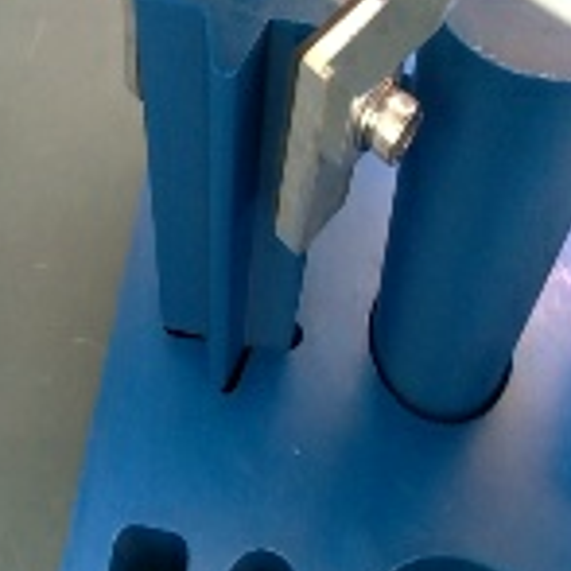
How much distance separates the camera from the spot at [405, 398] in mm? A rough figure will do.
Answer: 192
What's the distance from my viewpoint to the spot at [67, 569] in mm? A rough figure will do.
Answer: 171
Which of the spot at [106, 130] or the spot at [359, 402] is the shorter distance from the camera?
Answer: spot at [359, 402]
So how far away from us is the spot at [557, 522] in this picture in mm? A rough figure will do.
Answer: 179
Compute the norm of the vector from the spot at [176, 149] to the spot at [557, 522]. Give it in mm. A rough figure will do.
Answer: 127
